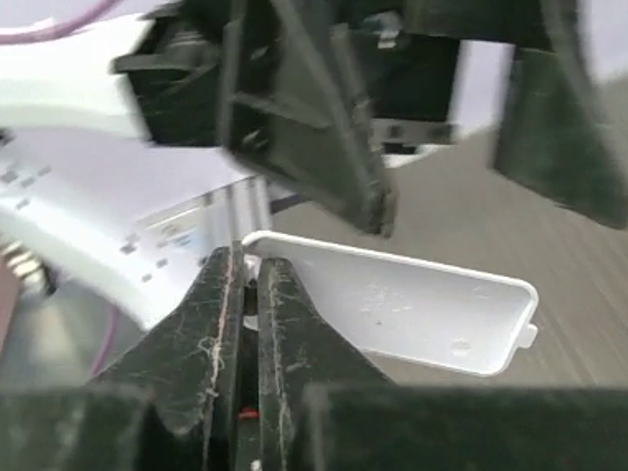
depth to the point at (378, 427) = 3.4 cm
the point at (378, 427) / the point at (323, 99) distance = 19.0 cm
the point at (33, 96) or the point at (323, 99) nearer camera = The point at (323, 99)
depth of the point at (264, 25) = 23.9 cm
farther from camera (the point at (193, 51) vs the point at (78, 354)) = The point at (78, 354)
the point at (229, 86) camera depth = 24.5 cm
